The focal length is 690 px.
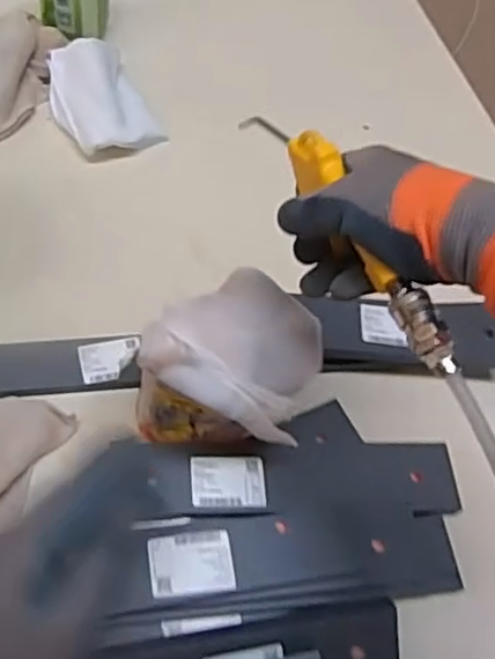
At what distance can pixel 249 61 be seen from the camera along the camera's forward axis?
3.139 ft

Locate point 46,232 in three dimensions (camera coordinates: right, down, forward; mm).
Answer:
(-233, -112, 778)

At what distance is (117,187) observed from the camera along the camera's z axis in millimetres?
858

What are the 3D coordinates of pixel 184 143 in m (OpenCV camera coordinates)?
(-0.084, -0.245, 0.898)

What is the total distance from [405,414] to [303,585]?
7.09 inches

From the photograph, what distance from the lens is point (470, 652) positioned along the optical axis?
0.635 meters

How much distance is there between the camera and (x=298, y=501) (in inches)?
24.29

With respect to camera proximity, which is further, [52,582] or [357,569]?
[357,569]

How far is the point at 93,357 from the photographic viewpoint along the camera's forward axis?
0.661m

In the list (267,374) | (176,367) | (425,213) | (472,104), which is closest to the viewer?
(425,213)

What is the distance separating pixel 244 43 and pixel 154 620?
0.764 metres

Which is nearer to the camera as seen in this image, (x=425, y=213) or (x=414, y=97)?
(x=425, y=213)

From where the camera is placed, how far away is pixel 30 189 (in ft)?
2.625

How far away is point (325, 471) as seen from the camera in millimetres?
633

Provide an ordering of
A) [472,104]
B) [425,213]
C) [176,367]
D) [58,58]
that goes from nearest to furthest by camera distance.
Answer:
[425,213] < [176,367] < [58,58] < [472,104]

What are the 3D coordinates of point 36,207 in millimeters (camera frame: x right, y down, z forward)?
(-250, -145, 793)

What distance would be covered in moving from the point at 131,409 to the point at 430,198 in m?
0.374

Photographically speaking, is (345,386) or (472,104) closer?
(345,386)

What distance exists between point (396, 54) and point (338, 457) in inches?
22.89

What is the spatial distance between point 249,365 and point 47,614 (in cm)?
22.8

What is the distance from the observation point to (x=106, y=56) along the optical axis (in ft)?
2.694

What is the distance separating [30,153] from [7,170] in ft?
0.130

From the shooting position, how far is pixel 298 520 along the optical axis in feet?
1.993
